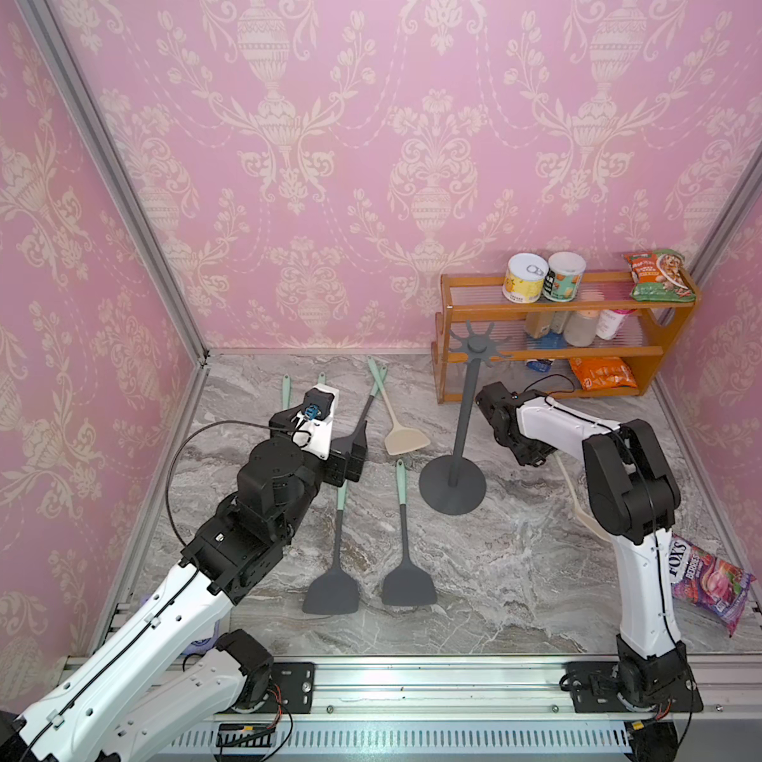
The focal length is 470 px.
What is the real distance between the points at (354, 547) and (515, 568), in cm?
30.4
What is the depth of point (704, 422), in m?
1.081
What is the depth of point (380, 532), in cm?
92.2
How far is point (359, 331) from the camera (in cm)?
121.5
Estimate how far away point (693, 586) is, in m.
0.813
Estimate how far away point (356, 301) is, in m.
1.142
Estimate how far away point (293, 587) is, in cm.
85.8
